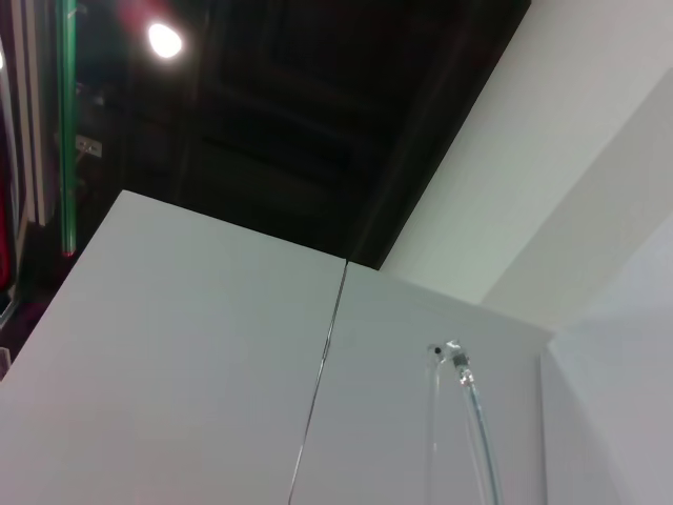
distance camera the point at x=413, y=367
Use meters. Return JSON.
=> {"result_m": 0.96}
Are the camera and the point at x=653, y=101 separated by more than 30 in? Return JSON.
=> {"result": true}
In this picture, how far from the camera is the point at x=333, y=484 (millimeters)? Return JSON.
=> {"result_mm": 818}
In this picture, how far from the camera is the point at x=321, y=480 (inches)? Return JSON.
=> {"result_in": 32}
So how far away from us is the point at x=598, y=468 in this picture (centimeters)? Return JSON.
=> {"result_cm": 82}
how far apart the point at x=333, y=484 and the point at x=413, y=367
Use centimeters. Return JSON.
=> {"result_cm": 22}
